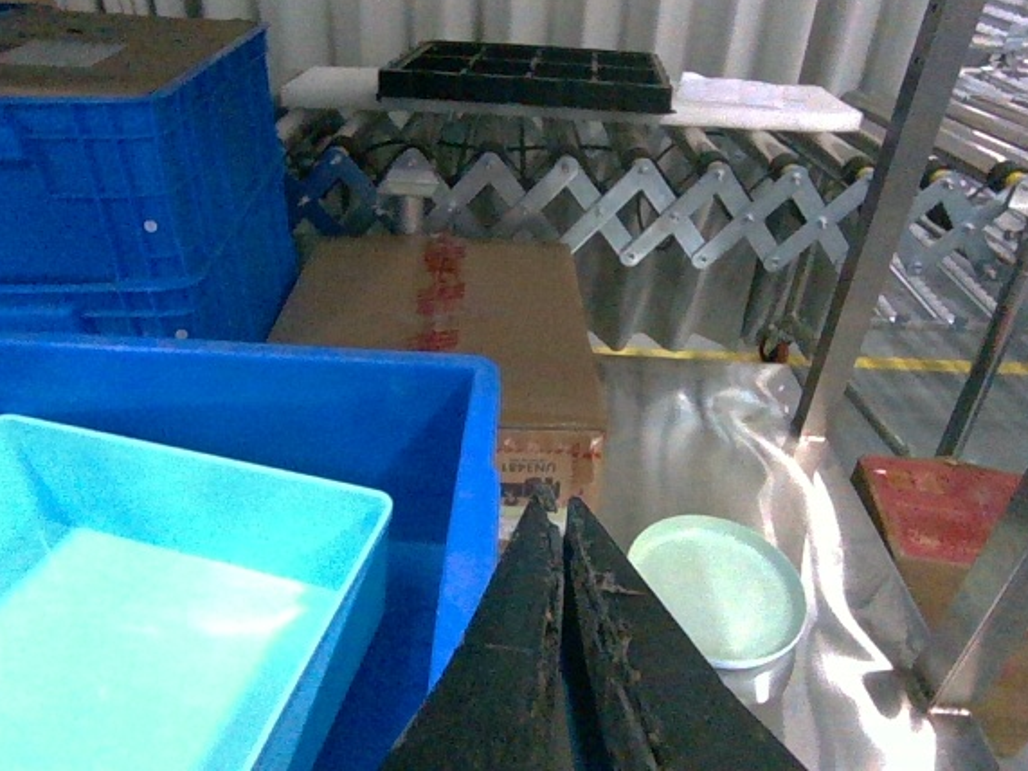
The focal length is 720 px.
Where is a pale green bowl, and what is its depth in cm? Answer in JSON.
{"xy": [721, 589], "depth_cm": 78.5}
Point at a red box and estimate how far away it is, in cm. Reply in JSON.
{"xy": [944, 517], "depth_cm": 95.6}
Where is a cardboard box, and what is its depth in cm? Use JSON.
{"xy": [449, 330], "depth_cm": 87.2}
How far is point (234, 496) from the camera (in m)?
0.508
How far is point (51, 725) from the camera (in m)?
0.444
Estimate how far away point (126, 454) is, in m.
0.517
